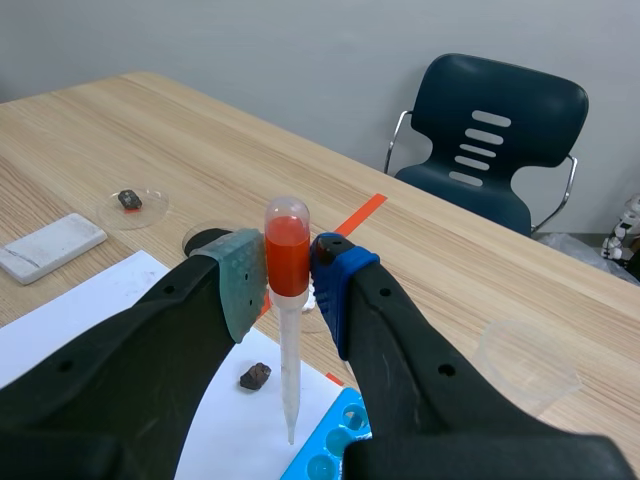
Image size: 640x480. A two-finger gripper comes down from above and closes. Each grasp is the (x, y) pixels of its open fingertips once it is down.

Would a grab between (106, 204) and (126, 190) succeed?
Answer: No

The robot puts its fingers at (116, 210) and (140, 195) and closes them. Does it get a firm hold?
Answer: Yes

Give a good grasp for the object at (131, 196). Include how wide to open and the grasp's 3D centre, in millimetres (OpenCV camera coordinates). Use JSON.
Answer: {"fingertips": [[117, 210], [140, 196]], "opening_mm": 40, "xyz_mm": [-272, -48, 540]}

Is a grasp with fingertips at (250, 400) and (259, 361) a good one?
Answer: Yes

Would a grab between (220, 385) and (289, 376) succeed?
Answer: Yes

